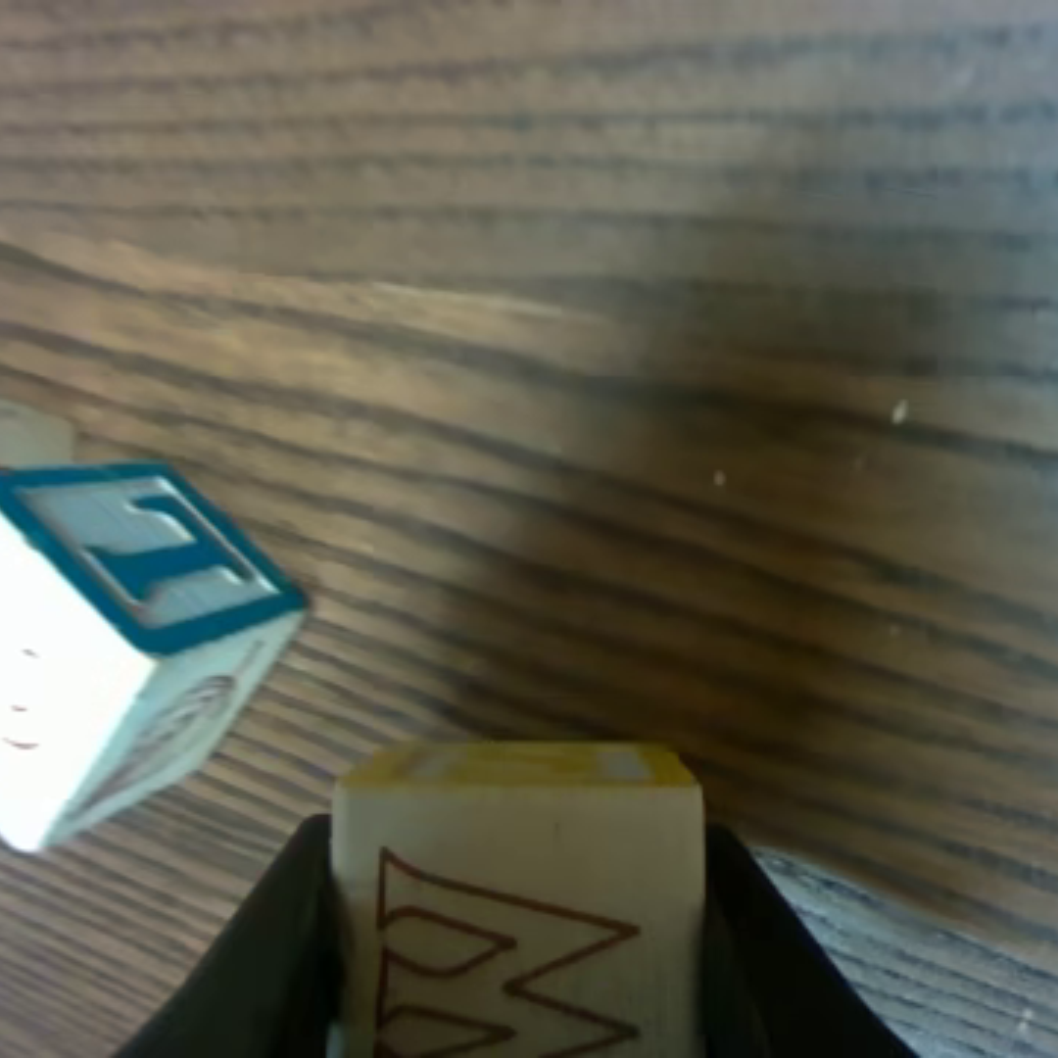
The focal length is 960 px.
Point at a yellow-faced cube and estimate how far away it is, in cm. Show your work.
Location: (518, 847)
Opposite edges: (342, 900), (700, 900)
Span in the image = 700 - 342 = 358 px
True span ~ 2.9 cm
Depth = focal length * true span / span in the image = 960 * 2.9 / 358 = 7.8 cm
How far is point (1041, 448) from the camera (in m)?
0.093
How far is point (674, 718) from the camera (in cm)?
10.8
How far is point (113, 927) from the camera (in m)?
0.140
